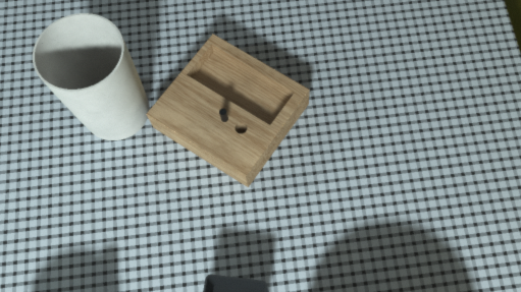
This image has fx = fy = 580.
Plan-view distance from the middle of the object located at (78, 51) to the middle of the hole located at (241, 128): 14.7 cm
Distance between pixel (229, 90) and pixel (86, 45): 15.3 cm
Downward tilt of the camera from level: 67 degrees
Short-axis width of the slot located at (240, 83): 4.6 cm
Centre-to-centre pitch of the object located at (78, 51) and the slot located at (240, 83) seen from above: 14.1 cm
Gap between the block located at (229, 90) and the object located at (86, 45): 0.9 cm
